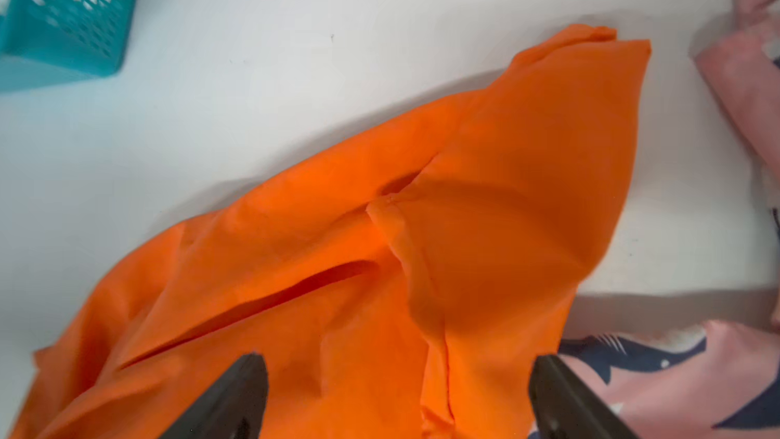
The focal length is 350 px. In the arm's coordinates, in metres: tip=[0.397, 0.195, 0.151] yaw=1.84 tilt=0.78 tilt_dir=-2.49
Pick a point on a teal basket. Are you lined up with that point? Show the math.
Teal basket: at (60, 36)
Where the gripper would land if it went straight down: (473, 312)
Error right in the image: about -0.358 m
Error up in the image: about 0.217 m
Image right, in the arm's axes = (cos(yaw), sin(yaw)) = (cos(1.84), sin(1.84)) = (-0.266, 0.964)
Image up, in the arm's axes = (-sin(yaw), cos(yaw)) = (-0.964, -0.266)
Move = error right * image right + error up * image up = -0.358 * (-0.266, 0.964) + 0.217 * (-0.964, -0.266) = (-0.114, -0.403) m
Target = tip + move = (0.397, 0.195) + (-0.114, -0.403) = (0.283, -0.208) m
Length of the move = sqrt((-0.114)^2 + (-0.403)^2) = 0.419 m
Lined up (within 0.02 m)? 0.419 >= 0.02, so no
